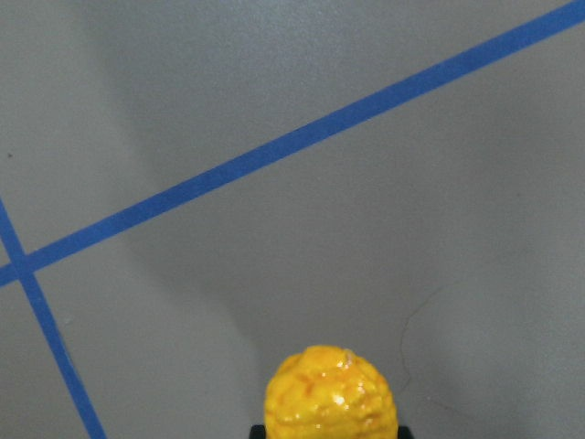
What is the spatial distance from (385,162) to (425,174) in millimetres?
20

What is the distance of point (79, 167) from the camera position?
224 mm

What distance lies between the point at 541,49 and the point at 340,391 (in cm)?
17.4

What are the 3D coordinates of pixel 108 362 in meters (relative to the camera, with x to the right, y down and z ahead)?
(-0.102, 0.080, 0.232)

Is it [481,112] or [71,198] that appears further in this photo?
[71,198]

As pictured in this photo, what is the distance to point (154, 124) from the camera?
217mm

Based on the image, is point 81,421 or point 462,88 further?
point 81,421

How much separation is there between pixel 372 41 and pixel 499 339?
15.7cm

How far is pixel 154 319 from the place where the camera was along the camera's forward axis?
22.6cm

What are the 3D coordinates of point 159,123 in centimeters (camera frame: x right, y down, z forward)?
(-6.9, -4.8, 21.7)

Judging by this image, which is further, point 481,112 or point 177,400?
point 177,400

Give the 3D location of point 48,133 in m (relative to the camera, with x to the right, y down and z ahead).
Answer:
(-0.130, -0.045, 0.225)

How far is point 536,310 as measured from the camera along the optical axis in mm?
202

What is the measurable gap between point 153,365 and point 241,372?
4.9 centimetres

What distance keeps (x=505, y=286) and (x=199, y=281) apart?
0.152 meters

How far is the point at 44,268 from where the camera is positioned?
232mm

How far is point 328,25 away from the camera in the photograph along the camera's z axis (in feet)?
0.665

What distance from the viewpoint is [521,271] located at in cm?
20.1

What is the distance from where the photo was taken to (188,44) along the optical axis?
0.211 meters

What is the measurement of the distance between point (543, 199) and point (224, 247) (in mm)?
156

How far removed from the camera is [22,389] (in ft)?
0.788
